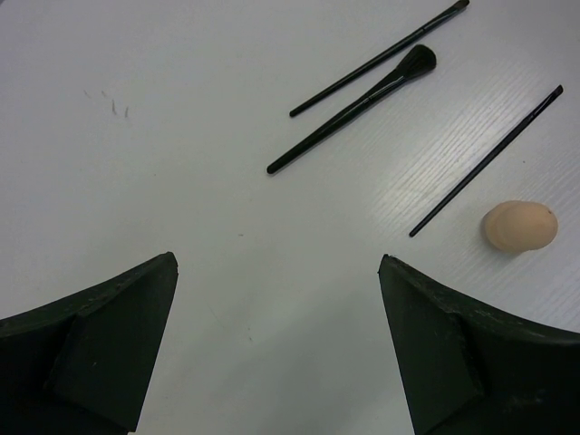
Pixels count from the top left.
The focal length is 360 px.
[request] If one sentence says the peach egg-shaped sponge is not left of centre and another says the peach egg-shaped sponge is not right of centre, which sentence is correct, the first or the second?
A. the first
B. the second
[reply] A
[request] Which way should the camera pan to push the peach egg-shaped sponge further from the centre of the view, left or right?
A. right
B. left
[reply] B
